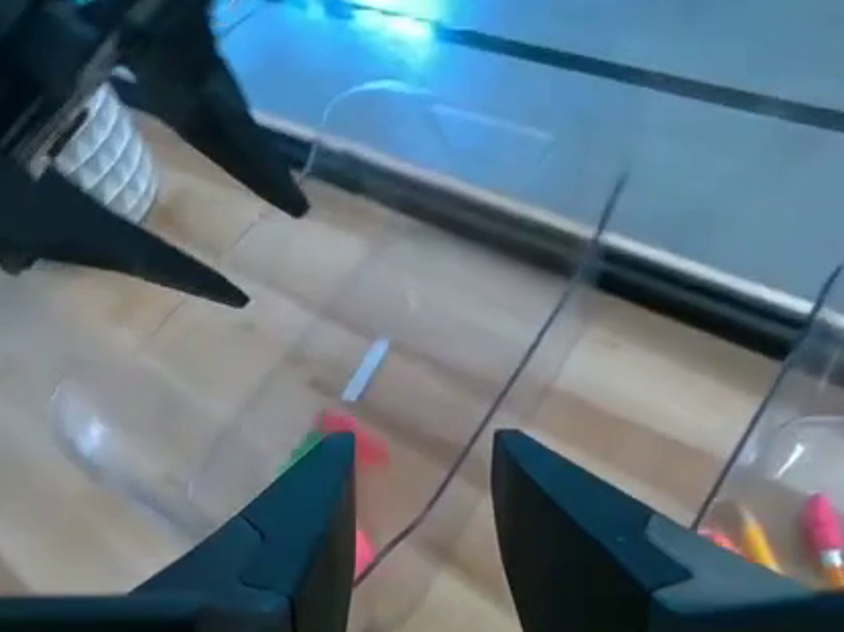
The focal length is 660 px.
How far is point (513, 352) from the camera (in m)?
0.384
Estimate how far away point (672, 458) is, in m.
0.329
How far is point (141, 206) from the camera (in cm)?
52.3
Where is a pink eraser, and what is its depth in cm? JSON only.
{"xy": [824, 529], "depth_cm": 28.5}
